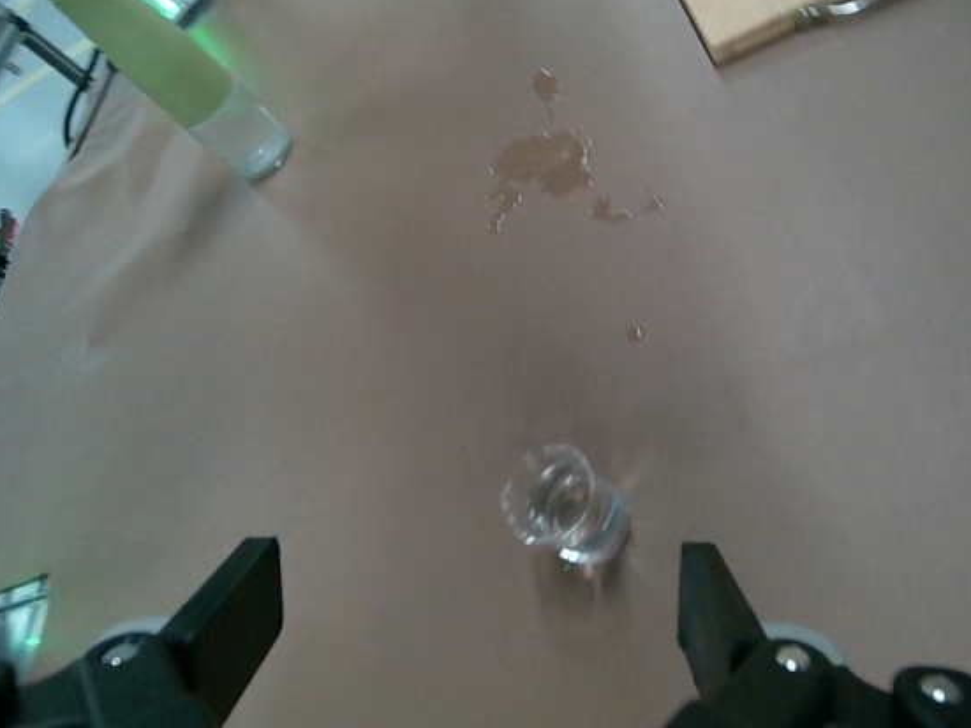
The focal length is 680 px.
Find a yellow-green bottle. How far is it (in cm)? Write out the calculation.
Position in the image: (164, 59)
Opposite edges: (148, 95), (196, 41)
Size in the image = √((196 − 148)² + (95 − 41)²) = 72 px
True size ≈ 6.7 cm
Depth = focal length × true size / size in the image = 680 × 6.7 / 72 = 63.3 cm
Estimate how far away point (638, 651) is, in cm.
33.3
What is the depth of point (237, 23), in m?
0.976
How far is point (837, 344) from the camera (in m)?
0.366
